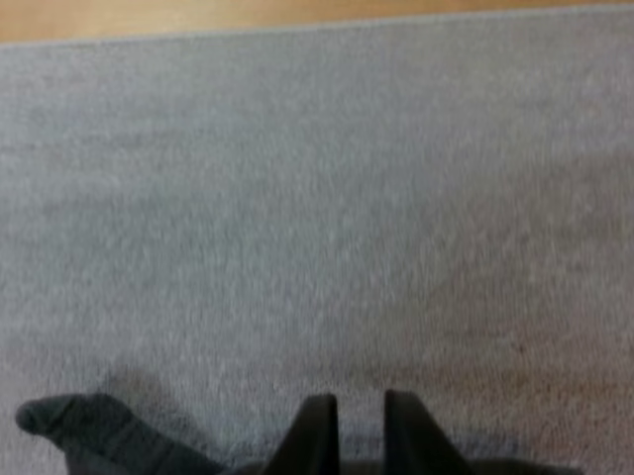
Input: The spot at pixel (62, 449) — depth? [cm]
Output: 33.6 cm
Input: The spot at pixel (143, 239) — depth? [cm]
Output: 38.3 cm
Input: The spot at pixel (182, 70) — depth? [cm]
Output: 42.3 cm
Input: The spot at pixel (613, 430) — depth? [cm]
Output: 31.4 cm
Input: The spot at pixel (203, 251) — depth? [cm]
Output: 37.6 cm
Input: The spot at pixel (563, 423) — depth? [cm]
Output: 31.8 cm
